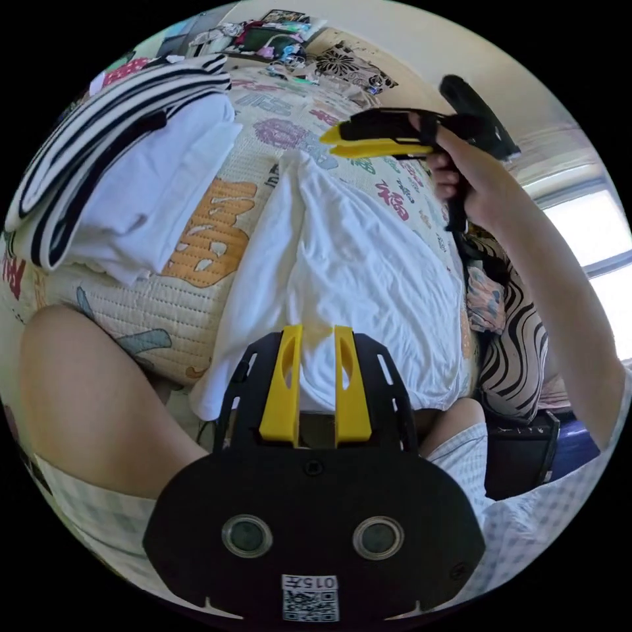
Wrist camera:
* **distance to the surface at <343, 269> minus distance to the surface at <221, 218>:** 0.058m
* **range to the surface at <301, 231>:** 0.225m
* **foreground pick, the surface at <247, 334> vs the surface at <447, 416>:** the surface at <247, 334>
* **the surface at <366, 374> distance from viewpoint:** 0.085m
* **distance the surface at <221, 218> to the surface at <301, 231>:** 0.102m
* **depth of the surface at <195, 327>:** 0.145m
